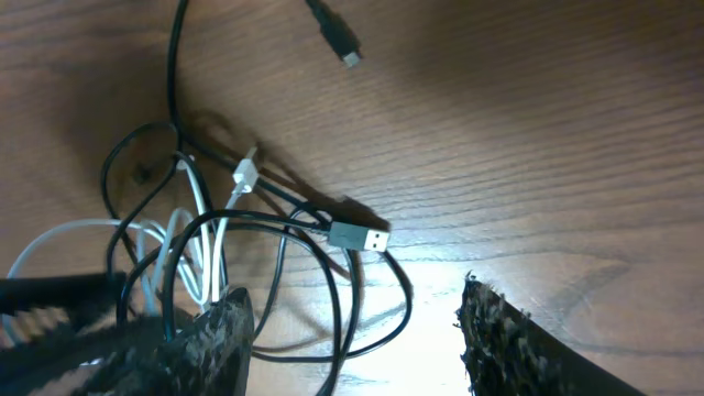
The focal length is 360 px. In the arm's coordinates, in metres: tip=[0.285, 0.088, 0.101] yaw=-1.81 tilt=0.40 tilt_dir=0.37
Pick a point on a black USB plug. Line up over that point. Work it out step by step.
Black USB plug: pixel (360, 235)
Spot straight below the gripper: (395, 237)
Offset right in the picture ~ -0.020 m
Offset up in the picture ~ 0.000 m
Picture right, in the arm's axes = (cos(yaw), sin(yaw)) = (cos(-1.81), sin(-1.81)) = (-0.237, -0.972)
Picture up, in the arm's axes = (-sin(yaw), cos(yaw)) = (0.972, -0.237)
Move = offset right * picture right + offset up * picture up = -0.020 * (-0.237, -0.972) + 0.000 * (0.972, -0.237) = (0.005, 0.019) m
New position = tip + move = (0.285, 0.088) + (0.005, 0.019) = (0.290, 0.107) m
Distance to move = sqrt(0.005**2 + 0.019**2) = 0.01965 m
Already lined up (within 0.02 m)? 0.01965 < 0.02, so yes
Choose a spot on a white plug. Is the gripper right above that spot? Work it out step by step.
White plug: pixel (244, 174)
Spot straight below the gripper: (395, 237)
Offset right in the picture ~ -0.084 m
Offset up in the picture ~ 0.035 m
Picture right, in the arm's axes = (cos(yaw), sin(yaw)) = (cos(-1.81), sin(-1.81)) = (-0.237, -0.972)
Picture up, in the arm's axes = (-sin(yaw), cos(yaw)) = (0.972, -0.237)
Move = offset right * picture right + offset up * picture up = -0.084 * (-0.237, -0.972) + 0.035 * (0.972, -0.237) = (0.054, 0.073) m
New position = tip + move = (0.285, 0.088) + (0.054, 0.073) = (0.339, 0.161) m
Distance to move = sqrt(0.054**2 + 0.073**2) = 0.091 m
Lined up (within 0.02 m)? 0.091 >= 0.02, so no
